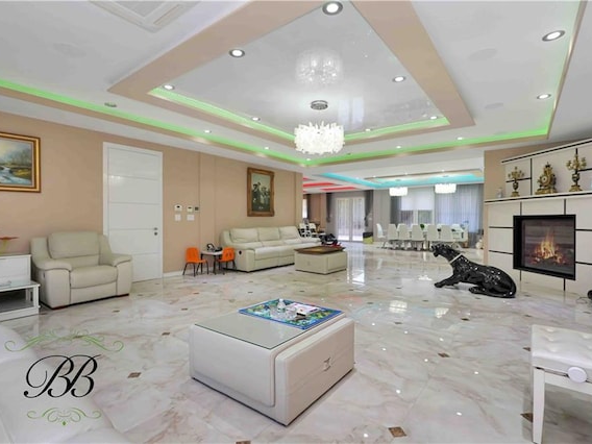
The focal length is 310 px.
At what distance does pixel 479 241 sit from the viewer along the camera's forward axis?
1224cm

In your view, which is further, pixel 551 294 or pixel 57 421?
pixel 551 294

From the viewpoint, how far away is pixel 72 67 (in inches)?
136

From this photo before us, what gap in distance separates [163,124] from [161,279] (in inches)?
121

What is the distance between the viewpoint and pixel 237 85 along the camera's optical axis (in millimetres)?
4068

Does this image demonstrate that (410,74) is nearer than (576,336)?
No

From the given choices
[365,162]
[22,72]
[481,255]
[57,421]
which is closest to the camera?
[57,421]

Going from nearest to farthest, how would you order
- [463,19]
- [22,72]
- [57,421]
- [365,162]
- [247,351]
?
[57,421]
[247,351]
[463,19]
[22,72]
[365,162]

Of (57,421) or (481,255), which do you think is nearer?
(57,421)

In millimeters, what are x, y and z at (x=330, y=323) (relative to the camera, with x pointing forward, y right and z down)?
(2460, 281, 818)

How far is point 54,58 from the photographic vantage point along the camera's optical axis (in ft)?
10.8

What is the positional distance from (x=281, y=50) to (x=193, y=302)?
359 cm

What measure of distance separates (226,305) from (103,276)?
1945 millimetres

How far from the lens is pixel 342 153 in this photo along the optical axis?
25.9ft

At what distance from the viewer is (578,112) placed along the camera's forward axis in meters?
4.44

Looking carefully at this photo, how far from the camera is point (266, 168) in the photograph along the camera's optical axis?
9.04 m

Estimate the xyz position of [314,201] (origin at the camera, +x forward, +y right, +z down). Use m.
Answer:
(17.83, 1.06, -1.18)

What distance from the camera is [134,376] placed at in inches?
97.9

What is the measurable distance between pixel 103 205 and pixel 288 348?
16.6ft

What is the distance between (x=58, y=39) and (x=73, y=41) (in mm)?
121

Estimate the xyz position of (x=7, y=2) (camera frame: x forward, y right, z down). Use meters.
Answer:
(2.45, -2.31, -1.76)

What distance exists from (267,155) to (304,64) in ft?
15.4

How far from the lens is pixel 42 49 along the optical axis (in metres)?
3.12
